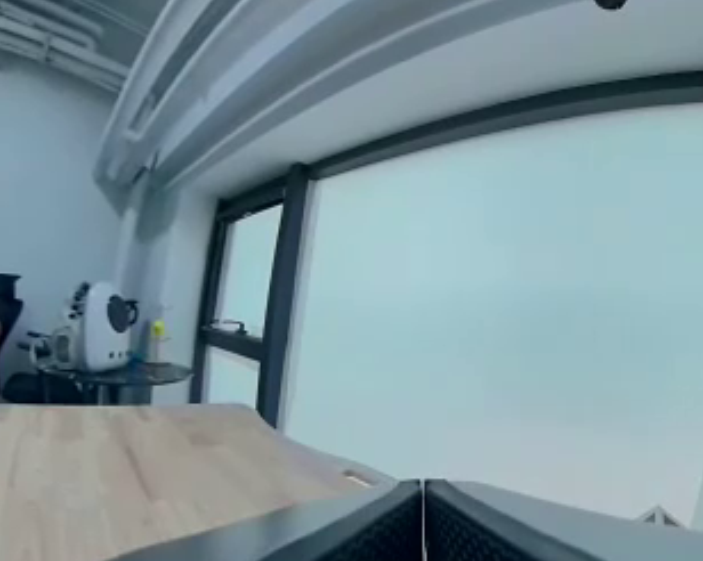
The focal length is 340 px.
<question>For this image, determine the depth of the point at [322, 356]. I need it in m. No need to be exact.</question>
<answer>Approximately 1.45 metres.</answer>
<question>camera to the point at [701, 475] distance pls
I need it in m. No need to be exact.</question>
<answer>Its depth is about 0.45 metres.</answer>
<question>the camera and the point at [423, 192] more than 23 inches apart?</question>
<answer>yep</answer>
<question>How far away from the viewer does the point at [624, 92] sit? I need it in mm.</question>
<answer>I'd estimate 690 millimetres.</answer>
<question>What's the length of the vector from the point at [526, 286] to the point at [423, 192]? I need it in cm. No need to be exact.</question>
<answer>Close to 53 centimetres.</answer>
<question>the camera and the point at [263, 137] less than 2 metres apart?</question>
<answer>yep</answer>
